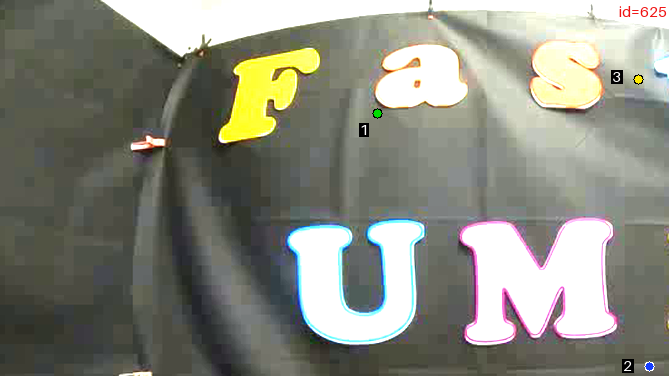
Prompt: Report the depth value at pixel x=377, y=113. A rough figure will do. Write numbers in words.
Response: forty-two inches

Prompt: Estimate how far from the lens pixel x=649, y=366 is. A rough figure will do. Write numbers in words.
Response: twenty-four inches

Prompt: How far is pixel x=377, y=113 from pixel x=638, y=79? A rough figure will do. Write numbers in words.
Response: thirty inches

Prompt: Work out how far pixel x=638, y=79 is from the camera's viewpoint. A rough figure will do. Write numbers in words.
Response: thirty-three inches

